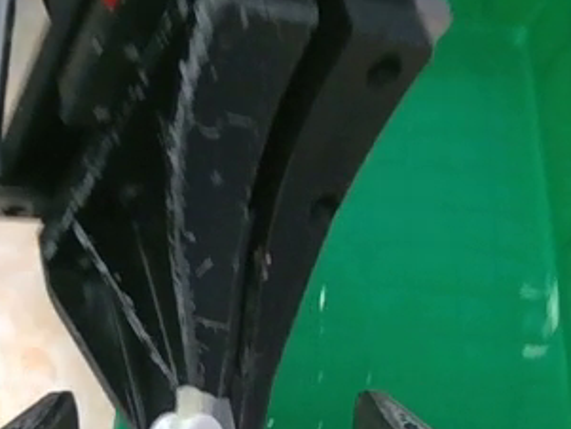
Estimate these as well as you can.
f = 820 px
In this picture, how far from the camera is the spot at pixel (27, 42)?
0.518 m, roughly.
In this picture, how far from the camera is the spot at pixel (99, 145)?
0.175 m, roughly.
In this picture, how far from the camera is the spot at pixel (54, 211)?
0.198 m, roughly.
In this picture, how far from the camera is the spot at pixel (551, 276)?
0.475 m, roughly.
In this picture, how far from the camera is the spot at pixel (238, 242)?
0.167 m, roughly.
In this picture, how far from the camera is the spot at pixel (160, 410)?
0.182 m, roughly.
